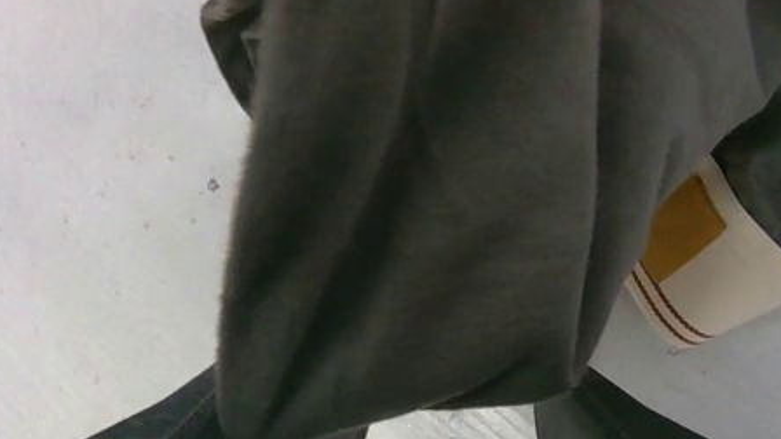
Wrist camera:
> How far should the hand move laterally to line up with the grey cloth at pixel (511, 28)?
right 1.3 centimeters
